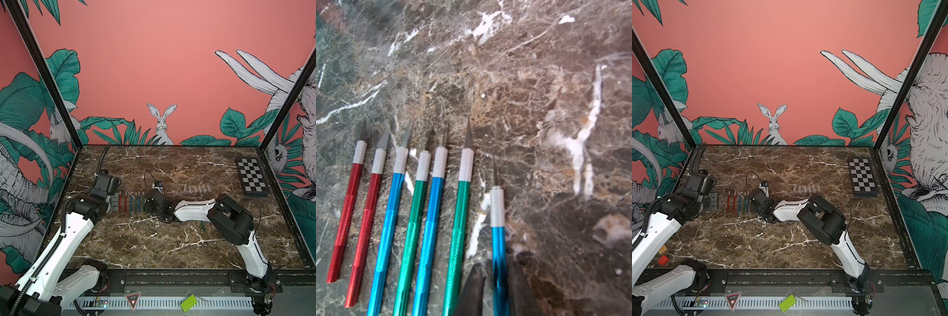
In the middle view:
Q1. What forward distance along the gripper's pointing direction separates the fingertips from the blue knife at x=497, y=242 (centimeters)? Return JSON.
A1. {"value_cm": 1.0}

